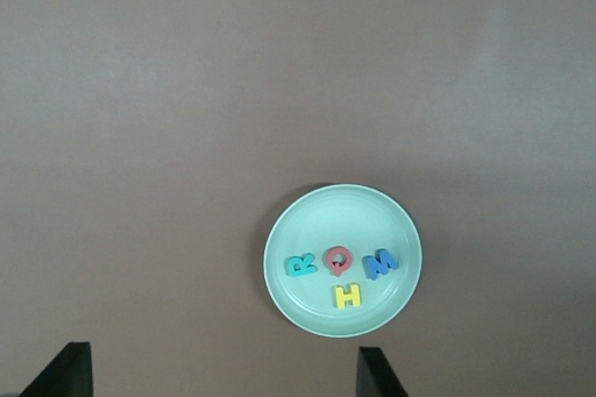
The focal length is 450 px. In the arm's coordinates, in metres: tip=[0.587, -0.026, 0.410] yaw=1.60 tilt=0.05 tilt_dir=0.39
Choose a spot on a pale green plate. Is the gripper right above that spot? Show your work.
Pale green plate: at (343, 214)
Spot straight below the gripper: (240, 204)
Gap right in the picture ≈ 0.131 m
Gap up in the picture ≈ -0.016 m
Picture right, in the arm's axes = (cos(yaw), sin(yaw)) = (cos(1.60), sin(1.60)) = (-0.029, 1.000)
Picture up, in the arm's axes = (-sin(yaw), cos(yaw)) = (-1.000, -0.029)
Move = gap right × picture right + gap up × picture up = 0.131 × (-0.029, 1.000) + (-0.016) × (-1.000, -0.029) = (0.012, 0.131) m
New position = tip + move = (0.587, -0.026) + (0.012, 0.131) = (0.599, 0.105) m
Length of the move = √(0.012² + 0.131²) = 0.132 m
Lined up (within 0.02 m)? 0.132 ≥ 0.02, so no
